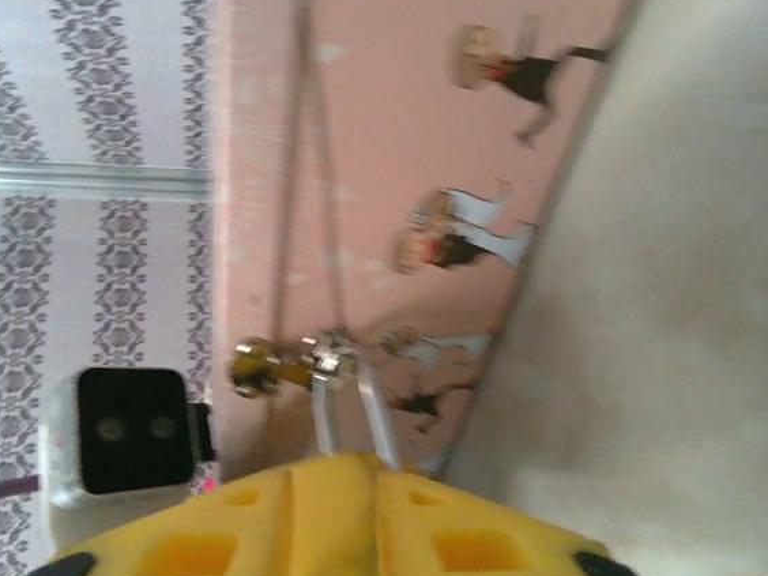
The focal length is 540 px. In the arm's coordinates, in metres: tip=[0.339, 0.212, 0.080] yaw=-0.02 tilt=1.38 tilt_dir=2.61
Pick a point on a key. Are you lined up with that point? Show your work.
Key: pixel (379, 418)
Where the gripper would land if it went straight down: (665, 469)
Offset right in the image ≈ -0.027 m
Offset up in the image ≈ 0.008 m
Image right, in the arm's axes = (cos(yaw), sin(yaw)) = (cos(-0.02), sin(-0.02)) = (1.000, -0.020)
Image up, in the arm's axes = (-sin(yaw), cos(yaw)) = (0.020, 1.000)
Move = offset right × image right + offset up × image up = -0.027 × (1.000, -0.020) + 0.008 × (0.020, 1.000) = (-0.027, 0.009) m
Target = tip + move = (0.339, 0.212) + (-0.027, 0.009) = (0.312, 0.221) m
Length of the move = √((-0.027)² + 0.009²) = 0.028 m
Lined up (within 0.02 m)? 0.028 ≥ 0.02, so no
